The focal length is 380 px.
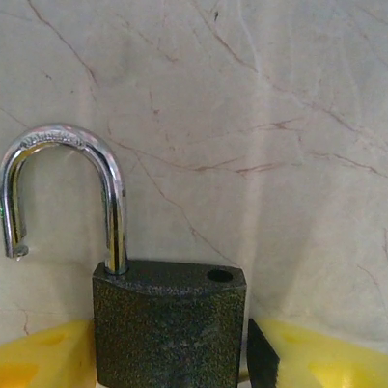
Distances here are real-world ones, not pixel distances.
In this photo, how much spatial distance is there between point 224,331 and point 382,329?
0.044 meters

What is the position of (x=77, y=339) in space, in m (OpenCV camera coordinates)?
(-0.024, 0.030, 0.076)

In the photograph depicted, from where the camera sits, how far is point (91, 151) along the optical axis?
0.252 feet

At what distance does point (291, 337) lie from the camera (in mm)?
78

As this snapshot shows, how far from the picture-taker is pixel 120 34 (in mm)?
72

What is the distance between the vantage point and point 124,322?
7.7cm

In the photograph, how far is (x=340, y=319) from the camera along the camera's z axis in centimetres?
9.4

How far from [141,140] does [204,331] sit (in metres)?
0.041

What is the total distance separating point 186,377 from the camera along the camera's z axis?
3.10 inches

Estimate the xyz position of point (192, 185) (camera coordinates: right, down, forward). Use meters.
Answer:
(0.000, -0.002, 0.081)

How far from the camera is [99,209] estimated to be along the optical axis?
81mm

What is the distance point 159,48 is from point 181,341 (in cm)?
5.8

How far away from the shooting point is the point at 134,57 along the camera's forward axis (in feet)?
0.240

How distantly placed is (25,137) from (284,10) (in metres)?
0.056

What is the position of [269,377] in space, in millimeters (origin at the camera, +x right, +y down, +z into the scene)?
(15, 35, 74)

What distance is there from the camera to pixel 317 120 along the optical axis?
3.13 inches
